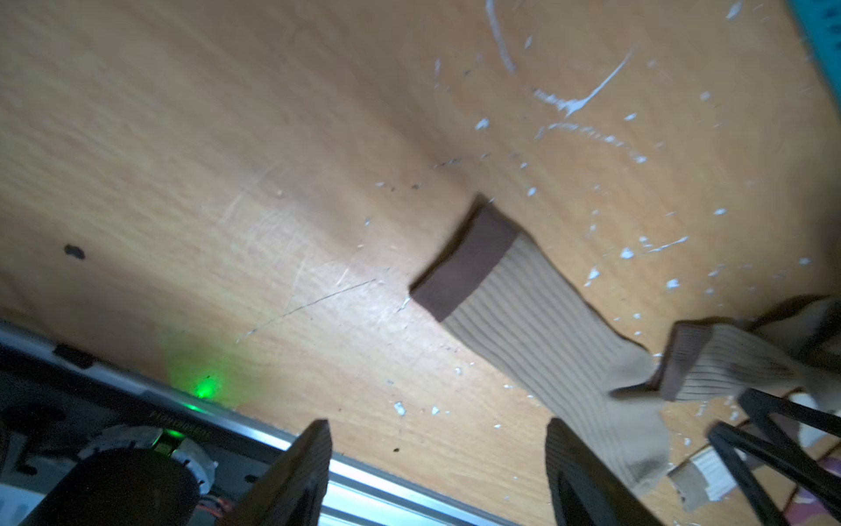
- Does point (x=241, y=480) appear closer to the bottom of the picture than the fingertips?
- yes
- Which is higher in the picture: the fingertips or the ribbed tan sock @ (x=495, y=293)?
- the ribbed tan sock @ (x=495, y=293)
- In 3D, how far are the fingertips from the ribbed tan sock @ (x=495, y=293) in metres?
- about 0.109 m
